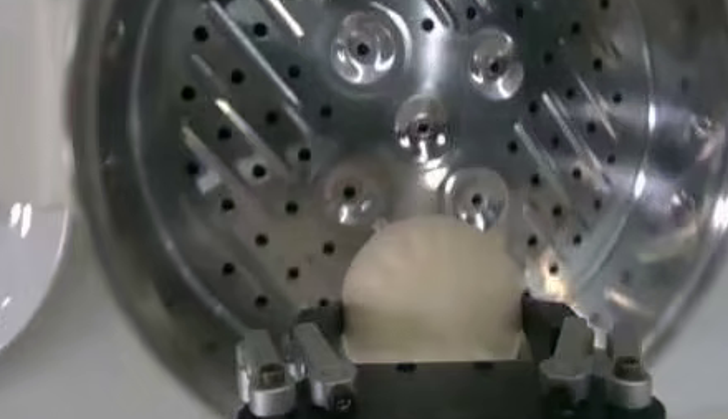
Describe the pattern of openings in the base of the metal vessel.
Small round holes and slanted slots
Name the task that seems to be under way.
Moving a bun into or out of a steamer
Tell me the distance between the camera and the spot at <262, 20>. (in centimetres)
Close to 25.8 cm.
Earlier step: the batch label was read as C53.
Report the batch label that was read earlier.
C53
Checking: how far is the perforated tray at pixel <417, 131> from my camera right now? (in centimetres)
Estimated at 28.2 cm.
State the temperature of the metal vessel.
Can't tell from the photo
What distance separates the perforated tray at pixel <417, 131> from the spot at <383, 399>? (in centimetres)
That's roughly 16.4 cm.
